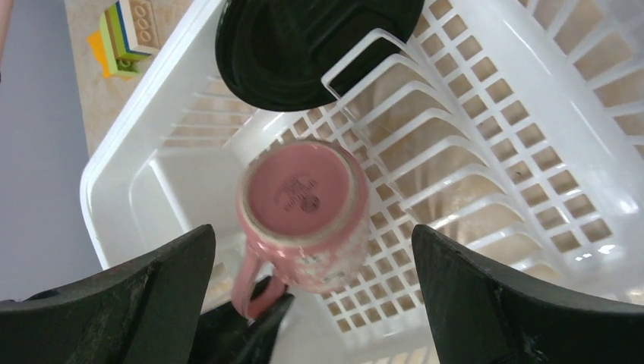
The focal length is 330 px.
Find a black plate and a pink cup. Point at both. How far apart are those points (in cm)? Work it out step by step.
Black plate: pixel (285, 38), depth ≈ 21.2 cm
Pink cup: pixel (302, 197), depth ≈ 19.7 cm
Difference across the image ≈ 10.3 cm
Depth difference = 21.2 - 19.7 = 1.5 cm
Distance = √(difference across the image² + depth difference²) = √(10.3² + 1.5²) = 10.4 cm
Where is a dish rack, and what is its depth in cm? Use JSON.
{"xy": [488, 125], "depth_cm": 25.0}
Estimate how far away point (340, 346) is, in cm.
34.8
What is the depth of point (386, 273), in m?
0.312
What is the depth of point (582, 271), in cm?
23.5
